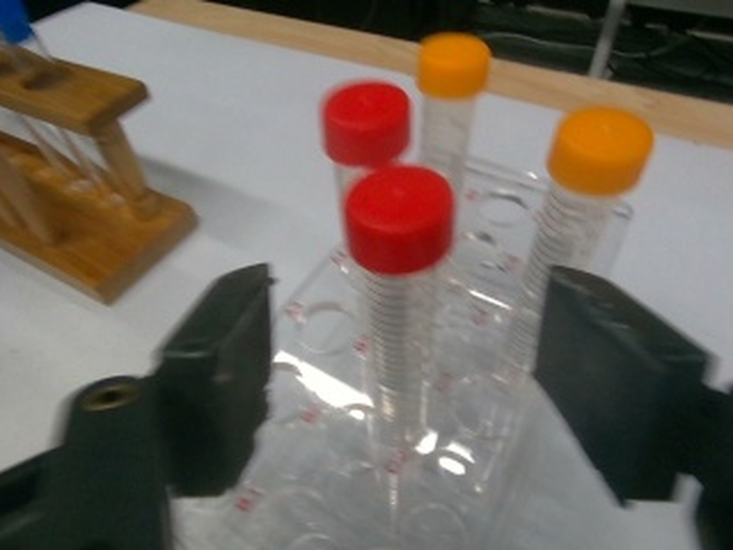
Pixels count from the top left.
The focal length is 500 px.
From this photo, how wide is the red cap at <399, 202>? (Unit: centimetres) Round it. It measures about 2 centimetres.
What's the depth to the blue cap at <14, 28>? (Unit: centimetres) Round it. Estimated at 21 centimetres.
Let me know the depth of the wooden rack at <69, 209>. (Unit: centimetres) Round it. Close to 28 centimetres.
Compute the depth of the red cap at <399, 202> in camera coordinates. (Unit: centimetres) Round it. About 9 centimetres.
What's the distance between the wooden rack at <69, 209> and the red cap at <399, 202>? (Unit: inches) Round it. It comes to 10 inches.
